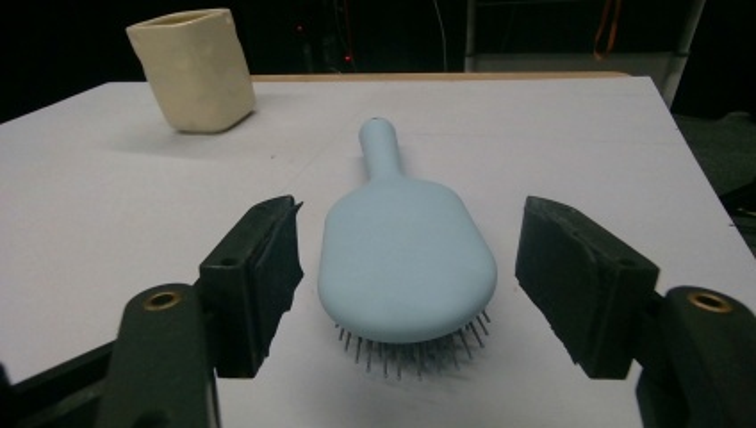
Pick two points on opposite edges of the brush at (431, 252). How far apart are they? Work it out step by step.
Real span ≈ 7.5 cm
Opposite edges: (323, 239), (495, 261)
Span in pixels = √((495 - 323)² + (261 - 239)²) = 173 px
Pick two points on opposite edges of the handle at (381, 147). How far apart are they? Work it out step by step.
Real span ≈ 2.3 cm
Opposite edges: (363, 151), (396, 144)
Span in pixels = √((396 - 363)² + (151 - 144)²) = 34 px
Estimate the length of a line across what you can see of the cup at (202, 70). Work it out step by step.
Real span ≈ 9.4 cm
Opposite edges: (150, 86), (242, 58)
Span in pixels = √((242 - 150)² + (86 - 58)²) = 96 px
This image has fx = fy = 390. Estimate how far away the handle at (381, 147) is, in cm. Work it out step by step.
Distance = focal length · real span / span in pixels = 390 · 2.3 / 34 = 26.4 cm
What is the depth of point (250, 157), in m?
0.348
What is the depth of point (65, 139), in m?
0.442
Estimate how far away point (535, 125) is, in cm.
32.9
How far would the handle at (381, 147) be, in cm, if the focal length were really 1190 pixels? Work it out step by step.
Distance = focal length · real span / span in pixels = 1190 · 2.3 / 34 = 80.5 cm
